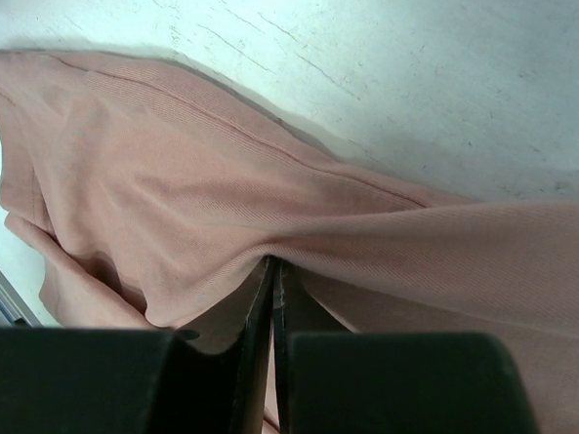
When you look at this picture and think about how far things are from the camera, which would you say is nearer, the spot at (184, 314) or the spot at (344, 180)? That's the spot at (344, 180).
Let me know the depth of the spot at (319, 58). 0.108 m from the camera.
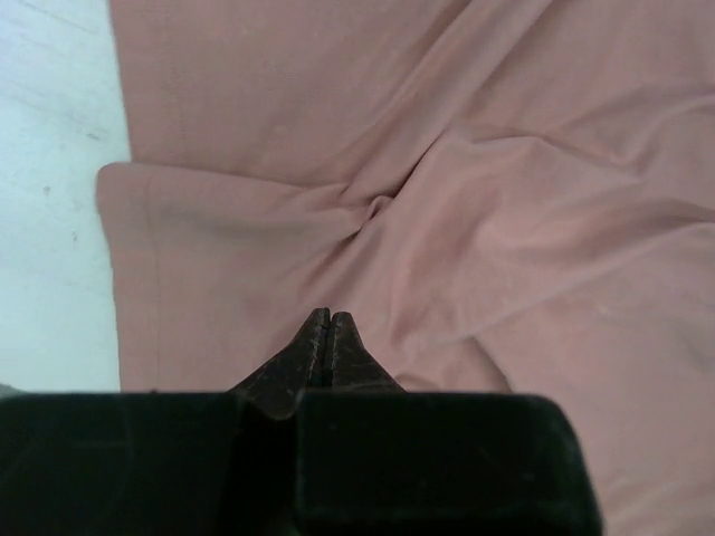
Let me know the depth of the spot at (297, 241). 0.236 m from the camera.
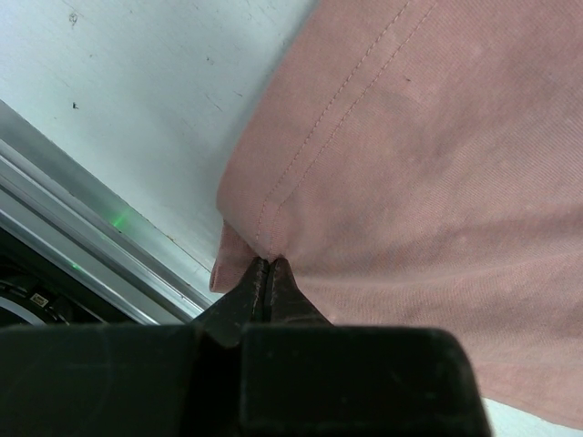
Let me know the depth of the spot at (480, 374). 0.167 m from the camera.
